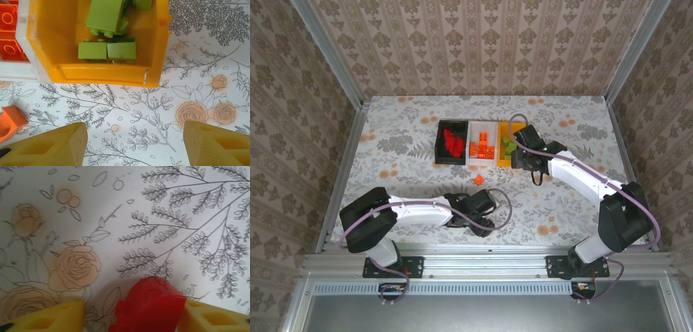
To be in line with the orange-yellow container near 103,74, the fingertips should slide 3.2 centimetres left.
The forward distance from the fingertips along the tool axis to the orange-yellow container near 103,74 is 8.1 centimetres.
